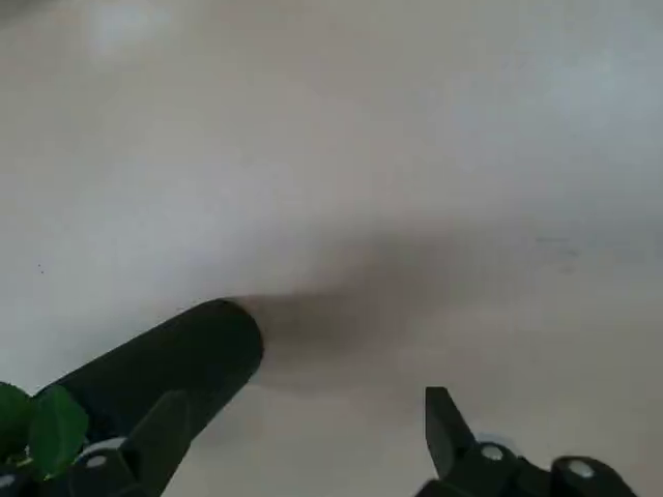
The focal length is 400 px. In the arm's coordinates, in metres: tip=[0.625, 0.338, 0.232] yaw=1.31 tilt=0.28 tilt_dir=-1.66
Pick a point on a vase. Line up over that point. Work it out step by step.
Vase: pixel (177, 362)
Spot straight below the gripper: (390, 272)
Offset right in the picture: about -0.146 m
Offset up in the picture: about -0.054 m
Picture right, in the arm's axes = (cos(yaw), sin(yaw)) = (cos(1.31), sin(1.31)) = (0.258, 0.966)
Picture up, in the arm's axes = (-sin(yaw), cos(yaw)) = (-0.966, 0.258)
Move = offset right * picture right + offset up * picture up = -0.146 * (0.258, 0.966) + (-0.054) * (-0.966, 0.258) = (0.014, -0.155) m
Target = tip + move = (0.625, 0.338) + (0.014, -0.155) = (0.639, 0.183) m
Distance to move = sqrt(0.014^2 + (-0.155)^2) = 0.156 m
Lined up to begin with (within 0.02 m)? 0.156 >= 0.02, so no
